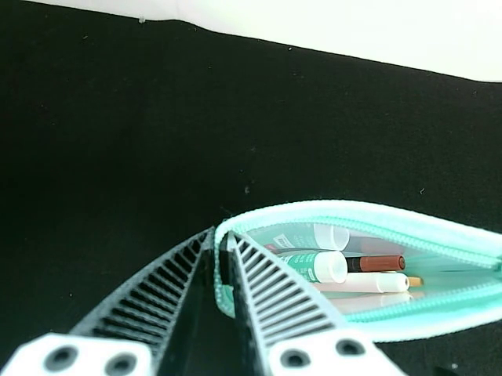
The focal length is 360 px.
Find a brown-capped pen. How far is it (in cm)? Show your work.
Position in the image: (376, 262)
Opposite edges: (348, 265), (404, 262)
Size in the image = sqrt((404 - 348)^2 + (265 - 262)^2) = 56 px
Actual size ≈ 2.6 cm
Distance from the camera = focal length * actual size / size in the image = 360 * 2.6 / 56 = 16.7 cm
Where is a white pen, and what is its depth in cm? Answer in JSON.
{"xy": [362, 283], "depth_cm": 16.8}
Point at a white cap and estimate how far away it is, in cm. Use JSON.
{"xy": [332, 267], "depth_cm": 16.7}
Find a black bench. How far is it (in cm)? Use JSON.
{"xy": [158, 117], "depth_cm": 26.8}
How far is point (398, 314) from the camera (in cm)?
15.0
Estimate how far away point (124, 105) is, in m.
0.266
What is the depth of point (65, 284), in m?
0.243
